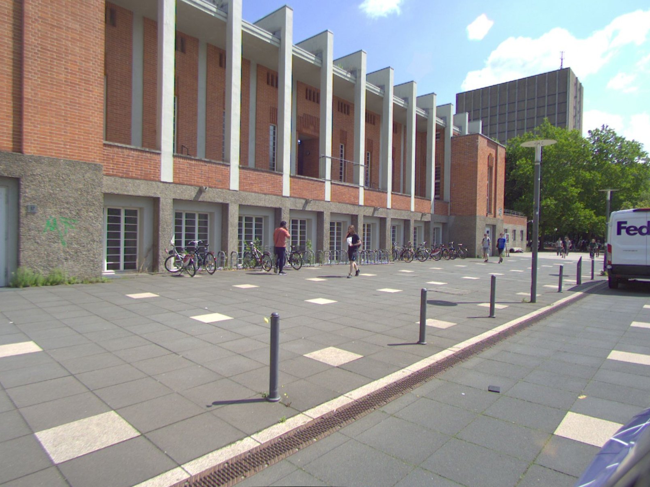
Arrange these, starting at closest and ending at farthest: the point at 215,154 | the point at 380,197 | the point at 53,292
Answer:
1. the point at 53,292
2. the point at 215,154
3. the point at 380,197

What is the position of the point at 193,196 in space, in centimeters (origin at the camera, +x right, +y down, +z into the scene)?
(-494, -171, 1486)

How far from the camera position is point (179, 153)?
46.9 feet

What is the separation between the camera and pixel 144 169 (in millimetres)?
13360

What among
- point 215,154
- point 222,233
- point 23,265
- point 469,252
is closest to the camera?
point 23,265

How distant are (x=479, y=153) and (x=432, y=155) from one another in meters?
3.84

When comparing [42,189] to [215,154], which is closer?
[42,189]

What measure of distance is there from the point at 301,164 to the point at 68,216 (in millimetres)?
16825

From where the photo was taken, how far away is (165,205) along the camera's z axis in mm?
13994

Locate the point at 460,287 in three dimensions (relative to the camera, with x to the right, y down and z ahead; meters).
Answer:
(4.01, 1.26, 12.35)

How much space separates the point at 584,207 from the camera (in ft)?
183

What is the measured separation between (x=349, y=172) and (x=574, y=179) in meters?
42.8

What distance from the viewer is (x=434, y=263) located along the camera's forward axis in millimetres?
21752

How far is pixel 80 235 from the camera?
10.1m

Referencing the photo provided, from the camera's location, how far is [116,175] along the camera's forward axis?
41.5 ft

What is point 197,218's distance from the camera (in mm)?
17592

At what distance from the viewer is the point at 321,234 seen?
2071cm

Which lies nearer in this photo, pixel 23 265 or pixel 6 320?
pixel 6 320

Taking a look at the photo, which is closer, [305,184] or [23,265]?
[23,265]

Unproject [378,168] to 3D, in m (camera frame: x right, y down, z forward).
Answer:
(3.74, -5.11, 28.70)

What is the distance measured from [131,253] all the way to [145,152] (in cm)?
346

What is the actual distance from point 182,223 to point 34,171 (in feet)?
20.9

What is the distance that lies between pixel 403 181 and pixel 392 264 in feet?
41.8
